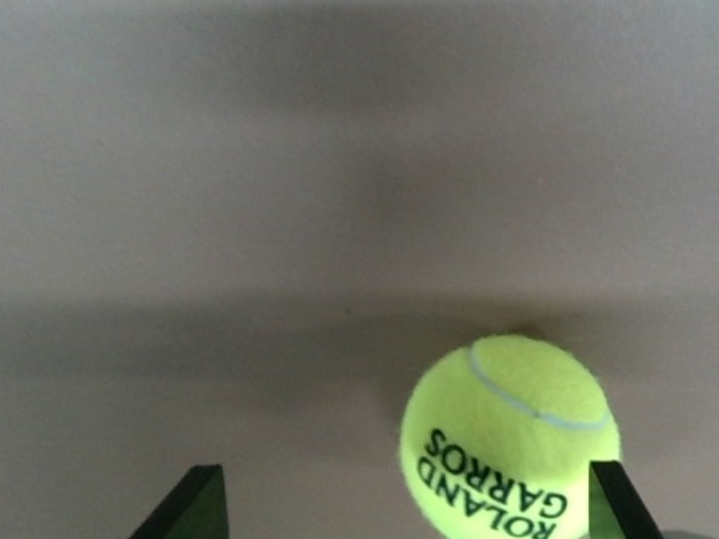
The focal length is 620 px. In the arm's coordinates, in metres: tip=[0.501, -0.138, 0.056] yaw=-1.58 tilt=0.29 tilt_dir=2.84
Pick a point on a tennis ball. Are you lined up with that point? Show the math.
Tennis ball: pixel (506, 420)
Going straight down, the gripper lands at: (417, 429)
Offset right in the image ≈ 0.027 m
Offset up in the image ≈ 0.007 m
Image right, in the arm's axes = (cos(yaw), sin(yaw)) = (cos(-1.58), sin(-1.58)) = (-0.009, -1.000)
Image up, in the arm's axes = (-sin(yaw), cos(yaw)) = (1.000, -0.009)
Move = offset right * image right + offset up * image up = 0.027 * (-0.009, -1.000) + 0.007 * (1.000, -0.009) = (0.007, -0.027) m
Target = tip + move = (0.501, -0.138) + (0.007, -0.027) = (0.508, -0.165) m
Distance to move = sqrt(0.007^2 + (-0.027)^2) = 0.028 m
Lined up (within 0.02 m)? 0.028 >= 0.02, so no
